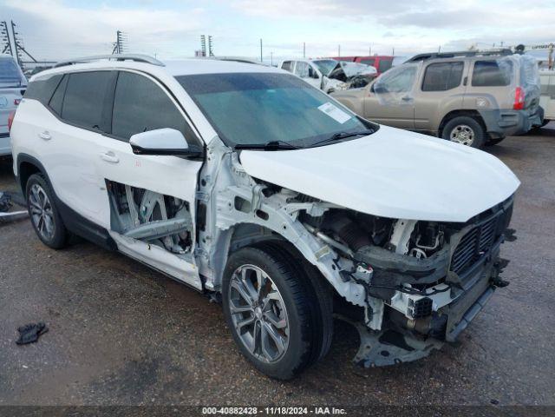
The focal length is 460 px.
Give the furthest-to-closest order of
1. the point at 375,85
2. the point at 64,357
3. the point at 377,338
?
the point at 375,85, the point at 64,357, the point at 377,338

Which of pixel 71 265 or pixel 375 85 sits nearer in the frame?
pixel 71 265

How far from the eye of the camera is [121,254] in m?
4.22

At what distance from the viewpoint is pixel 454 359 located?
301cm

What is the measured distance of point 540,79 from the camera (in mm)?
10508

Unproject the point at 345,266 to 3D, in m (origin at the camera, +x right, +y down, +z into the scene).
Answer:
(0.36, 0.31, 2.46)

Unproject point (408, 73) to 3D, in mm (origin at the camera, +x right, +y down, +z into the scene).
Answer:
(2755, -2828, 9742)

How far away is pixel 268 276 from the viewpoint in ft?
8.54

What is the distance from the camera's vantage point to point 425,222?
2.50m

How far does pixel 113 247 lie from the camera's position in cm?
387

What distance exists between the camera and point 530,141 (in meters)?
11.0

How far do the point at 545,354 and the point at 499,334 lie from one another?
0.98 feet

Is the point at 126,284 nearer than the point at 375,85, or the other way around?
the point at 126,284

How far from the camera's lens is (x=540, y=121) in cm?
936

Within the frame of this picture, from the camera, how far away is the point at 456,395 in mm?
2688

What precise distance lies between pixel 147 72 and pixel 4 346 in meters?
2.17

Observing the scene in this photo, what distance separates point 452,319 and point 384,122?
8.30 metres

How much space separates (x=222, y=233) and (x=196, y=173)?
0.41 meters

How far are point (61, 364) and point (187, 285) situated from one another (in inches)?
37.0

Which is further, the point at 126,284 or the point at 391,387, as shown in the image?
the point at 126,284

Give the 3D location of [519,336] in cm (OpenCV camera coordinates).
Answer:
(168, 89, 323)

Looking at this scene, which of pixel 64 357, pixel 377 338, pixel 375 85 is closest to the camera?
pixel 377 338

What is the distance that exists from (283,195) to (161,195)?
3.57 ft
